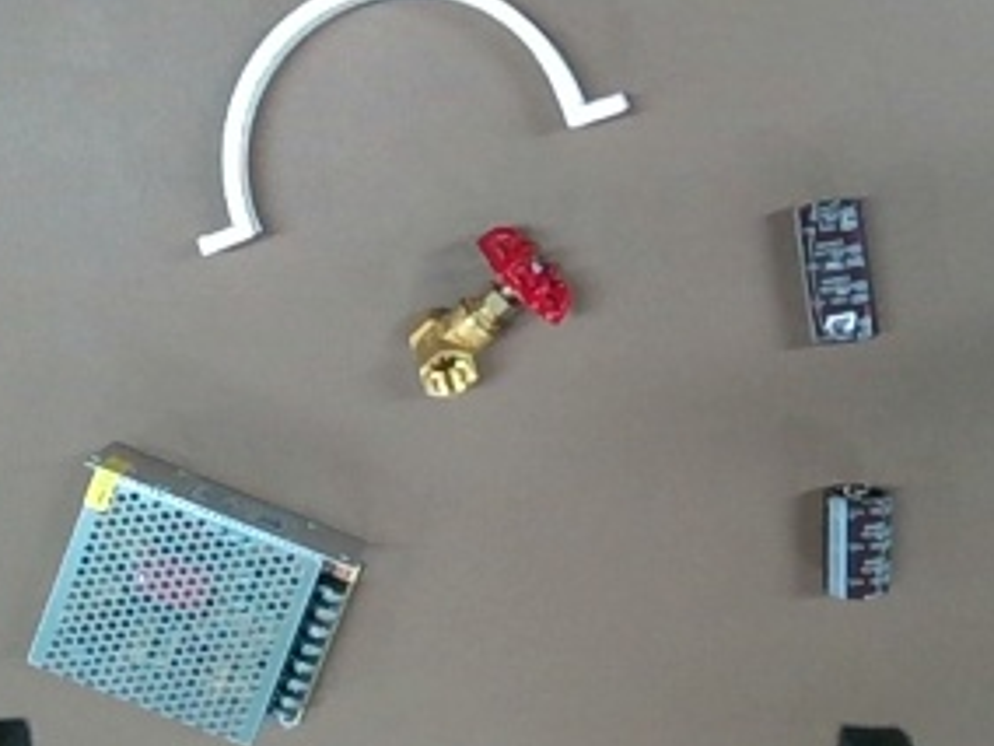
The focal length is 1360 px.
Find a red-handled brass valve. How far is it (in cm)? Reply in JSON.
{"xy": [456, 334], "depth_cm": 59.7}
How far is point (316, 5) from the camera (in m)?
0.60
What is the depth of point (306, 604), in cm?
61.1
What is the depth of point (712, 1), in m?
0.61
